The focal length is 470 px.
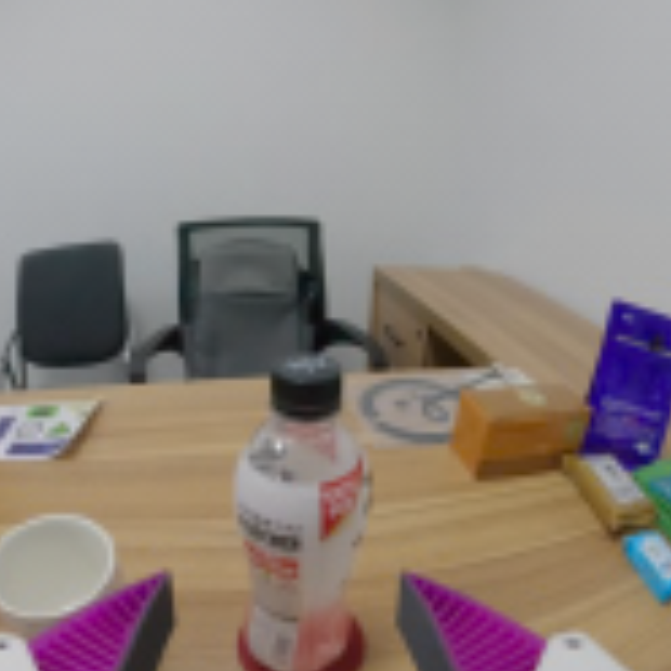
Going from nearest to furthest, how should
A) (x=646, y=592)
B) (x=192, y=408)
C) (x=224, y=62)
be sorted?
1. (x=646, y=592)
2. (x=192, y=408)
3. (x=224, y=62)

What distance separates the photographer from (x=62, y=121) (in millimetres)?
1346

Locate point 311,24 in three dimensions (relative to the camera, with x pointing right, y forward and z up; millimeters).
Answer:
(-53, 1458, 1159)

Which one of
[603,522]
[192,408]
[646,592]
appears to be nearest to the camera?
[646,592]

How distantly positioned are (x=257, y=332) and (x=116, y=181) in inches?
32.71

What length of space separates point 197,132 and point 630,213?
4.470 ft

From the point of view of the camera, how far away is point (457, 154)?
1750mm

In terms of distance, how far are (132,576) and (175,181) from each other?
1480 millimetres

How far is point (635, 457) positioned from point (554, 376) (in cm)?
27.4

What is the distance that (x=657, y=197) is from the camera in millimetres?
873

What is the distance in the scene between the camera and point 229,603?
12.07 inches

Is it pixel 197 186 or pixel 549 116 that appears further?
pixel 197 186

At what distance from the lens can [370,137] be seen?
1655mm

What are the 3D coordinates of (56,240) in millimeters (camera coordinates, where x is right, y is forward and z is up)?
(-988, 1482, 379)

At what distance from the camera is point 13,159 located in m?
1.334

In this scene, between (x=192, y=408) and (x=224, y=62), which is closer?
(x=192, y=408)

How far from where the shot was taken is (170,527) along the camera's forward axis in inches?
14.93

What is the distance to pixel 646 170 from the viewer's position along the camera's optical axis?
89.1 centimetres

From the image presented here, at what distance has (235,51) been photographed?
143.1cm

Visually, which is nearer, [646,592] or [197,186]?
[646,592]

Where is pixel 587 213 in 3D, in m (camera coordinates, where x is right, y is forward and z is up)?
(0.695, 1.141, 0.356)

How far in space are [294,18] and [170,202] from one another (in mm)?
836

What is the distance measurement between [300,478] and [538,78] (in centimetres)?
150.2
